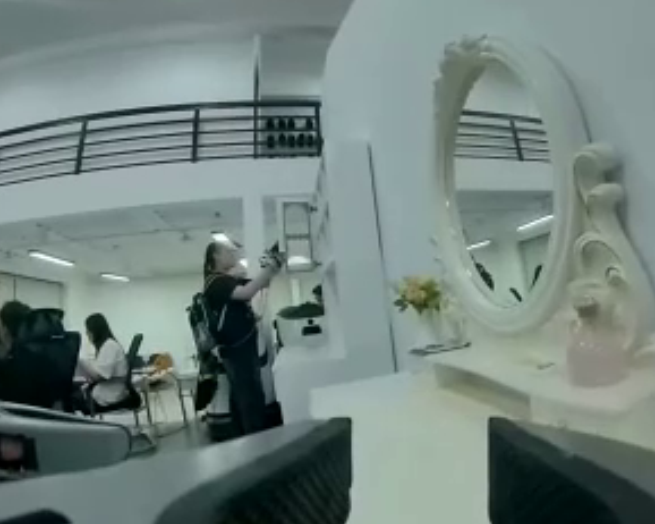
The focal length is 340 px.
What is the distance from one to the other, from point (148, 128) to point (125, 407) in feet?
10.26

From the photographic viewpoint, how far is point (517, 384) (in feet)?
1.41

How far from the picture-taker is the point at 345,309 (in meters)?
1.68

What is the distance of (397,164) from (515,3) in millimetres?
877

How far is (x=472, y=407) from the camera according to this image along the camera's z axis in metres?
0.61

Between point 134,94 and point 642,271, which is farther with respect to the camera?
point 134,94

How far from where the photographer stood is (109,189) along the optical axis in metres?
3.84

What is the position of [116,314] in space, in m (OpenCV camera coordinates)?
(-3.185, 0.762, 4.996)

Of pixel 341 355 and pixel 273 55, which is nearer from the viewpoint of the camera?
pixel 341 355

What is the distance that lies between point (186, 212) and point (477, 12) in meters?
4.07

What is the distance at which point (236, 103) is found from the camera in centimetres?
410.3

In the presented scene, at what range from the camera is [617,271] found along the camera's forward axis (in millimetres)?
352

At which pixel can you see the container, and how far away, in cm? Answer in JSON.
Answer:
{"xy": [599, 341], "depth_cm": 33.2}

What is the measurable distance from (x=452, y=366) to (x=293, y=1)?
4.79 meters

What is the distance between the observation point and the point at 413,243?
1.28 metres

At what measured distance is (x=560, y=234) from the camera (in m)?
0.45

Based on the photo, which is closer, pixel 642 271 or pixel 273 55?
pixel 642 271

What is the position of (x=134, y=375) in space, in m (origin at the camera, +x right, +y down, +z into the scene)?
(-1.849, 1.043, 3.116)
